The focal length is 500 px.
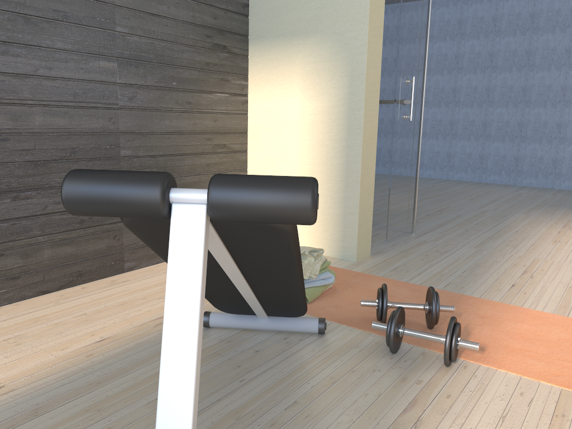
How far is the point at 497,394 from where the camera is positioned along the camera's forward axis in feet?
5.19

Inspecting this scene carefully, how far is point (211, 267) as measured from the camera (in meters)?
1.26

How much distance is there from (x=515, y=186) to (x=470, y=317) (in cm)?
566

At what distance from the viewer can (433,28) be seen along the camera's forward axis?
7.73 metres

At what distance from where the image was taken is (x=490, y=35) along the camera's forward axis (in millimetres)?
7266

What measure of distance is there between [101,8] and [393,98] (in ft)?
7.41

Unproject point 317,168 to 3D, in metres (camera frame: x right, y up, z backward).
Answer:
(0.20, 0.29, -3.13)

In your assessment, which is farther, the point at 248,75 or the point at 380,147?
the point at 380,147

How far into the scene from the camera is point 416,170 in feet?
12.4

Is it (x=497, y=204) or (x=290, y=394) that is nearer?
(x=290, y=394)

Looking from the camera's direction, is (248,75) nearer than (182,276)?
No

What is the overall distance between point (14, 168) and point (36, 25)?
2.08ft

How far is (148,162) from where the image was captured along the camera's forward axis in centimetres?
276

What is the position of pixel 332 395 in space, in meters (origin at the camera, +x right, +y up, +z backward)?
(0.15, -0.57, -1.55)

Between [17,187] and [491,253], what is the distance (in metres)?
2.85

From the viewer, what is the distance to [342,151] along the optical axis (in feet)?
9.88

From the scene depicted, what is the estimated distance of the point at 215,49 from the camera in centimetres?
307

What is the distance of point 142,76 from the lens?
2.66 meters

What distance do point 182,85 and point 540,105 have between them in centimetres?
594

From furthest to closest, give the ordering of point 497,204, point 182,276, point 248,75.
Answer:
point 497,204
point 248,75
point 182,276

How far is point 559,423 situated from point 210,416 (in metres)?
1.01

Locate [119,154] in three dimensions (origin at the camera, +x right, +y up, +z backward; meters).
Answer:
(-0.88, 0.32, -2.60)

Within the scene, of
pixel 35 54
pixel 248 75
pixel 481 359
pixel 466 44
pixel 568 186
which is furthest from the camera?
pixel 466 44
